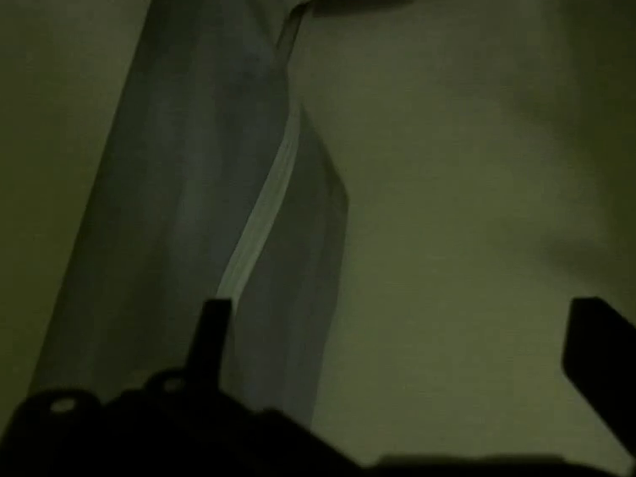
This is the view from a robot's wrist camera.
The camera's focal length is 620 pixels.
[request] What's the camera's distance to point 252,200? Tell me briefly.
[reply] Approximately 0.590 m.
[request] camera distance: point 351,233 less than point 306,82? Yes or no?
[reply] yes
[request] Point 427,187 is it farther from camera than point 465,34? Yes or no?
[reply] no
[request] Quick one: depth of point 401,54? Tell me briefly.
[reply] That's 1.037 m.
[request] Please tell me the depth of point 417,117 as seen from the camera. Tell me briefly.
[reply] 0.958 m.
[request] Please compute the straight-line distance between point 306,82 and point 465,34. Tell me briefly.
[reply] I'd say 0.271 m.
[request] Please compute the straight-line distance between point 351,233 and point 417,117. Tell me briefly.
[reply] I'd say 0.227 m.
